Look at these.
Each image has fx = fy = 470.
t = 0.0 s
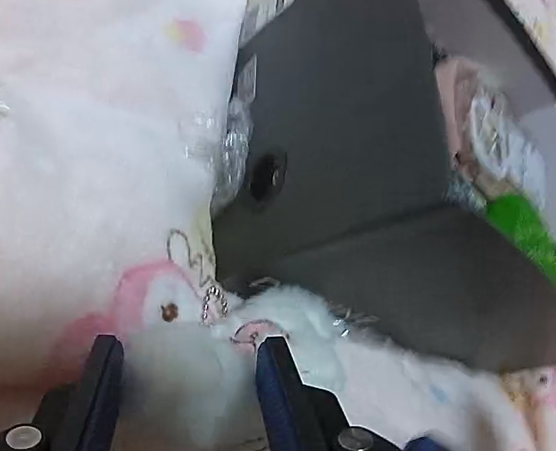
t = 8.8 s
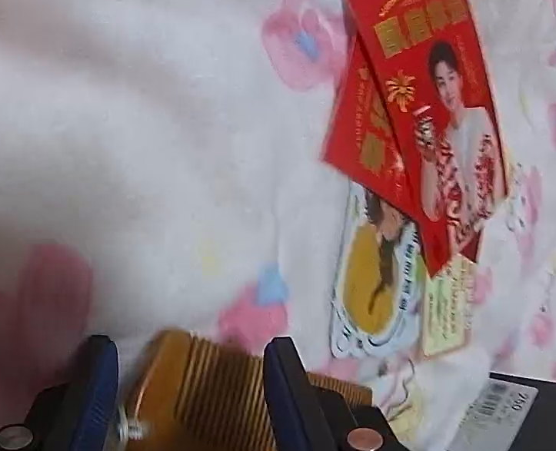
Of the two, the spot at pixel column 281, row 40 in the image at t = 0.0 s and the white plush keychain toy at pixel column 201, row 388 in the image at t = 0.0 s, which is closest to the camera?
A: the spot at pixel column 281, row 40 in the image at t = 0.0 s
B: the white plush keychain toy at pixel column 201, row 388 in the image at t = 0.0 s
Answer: B
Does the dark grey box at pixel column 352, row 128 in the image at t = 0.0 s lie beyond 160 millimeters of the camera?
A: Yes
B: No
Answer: B
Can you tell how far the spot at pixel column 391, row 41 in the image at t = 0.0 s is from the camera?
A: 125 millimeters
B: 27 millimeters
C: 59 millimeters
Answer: A
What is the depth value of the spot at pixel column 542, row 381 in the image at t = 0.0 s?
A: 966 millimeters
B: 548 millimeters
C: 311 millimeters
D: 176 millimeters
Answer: C
